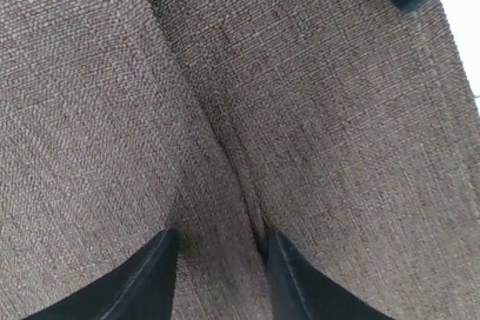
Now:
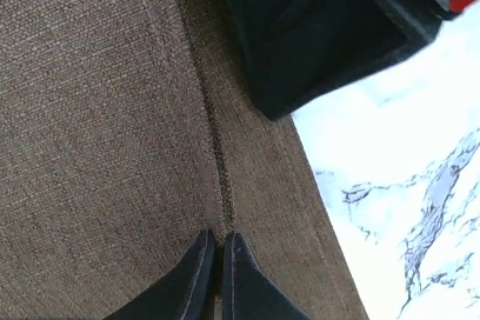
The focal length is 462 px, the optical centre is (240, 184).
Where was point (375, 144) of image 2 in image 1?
out of view
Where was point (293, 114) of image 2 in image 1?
[444, 5]
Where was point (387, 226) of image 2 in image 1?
out of view
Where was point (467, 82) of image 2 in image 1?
out of view
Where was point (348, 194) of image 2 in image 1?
out of view
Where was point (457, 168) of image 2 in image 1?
out of view
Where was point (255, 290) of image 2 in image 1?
on the gripper
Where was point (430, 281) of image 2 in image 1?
out of view
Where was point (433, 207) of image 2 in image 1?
out of view
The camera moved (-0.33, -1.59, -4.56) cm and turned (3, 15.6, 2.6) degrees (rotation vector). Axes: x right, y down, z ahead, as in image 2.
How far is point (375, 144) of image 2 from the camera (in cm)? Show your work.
Same point in image 1: out of view, so can't triangulate
Estimated depth ≈ 19.5 cm
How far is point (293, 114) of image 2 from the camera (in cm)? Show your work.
Same point in image 1: (444, 5)
Lens distortion: small
Corrected for the turn = (444, 5) rotated by (-3, -15.6, -2.6) degrees = (298, 39)
Parallax in y = 39 - 114 = -75 px
Pixels from centre = 39 - 184 = -145 px
Depth = (focal length · move down - pixels from centre · move ahead) / parallax = (462 · (-1.59) - (-145) · (-4.56)) / (-75) = (-734.58 - 661.2) / (-75) = -1395.78 / (-75) = 18.6 cm
